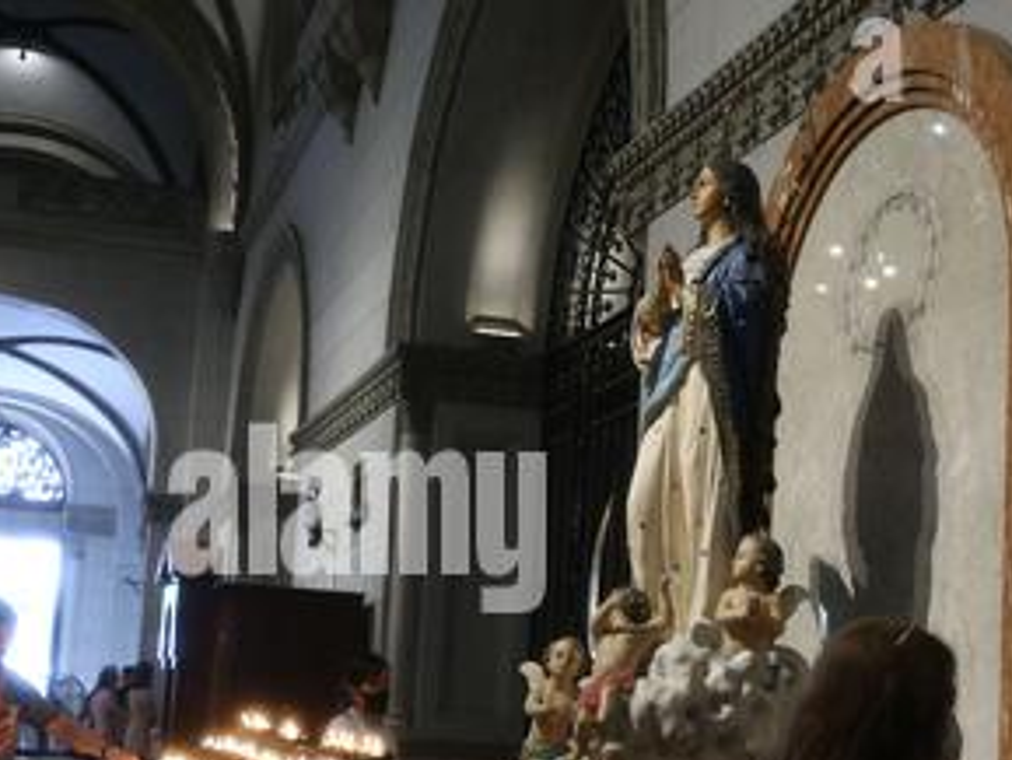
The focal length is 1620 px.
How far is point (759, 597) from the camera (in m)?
4.273
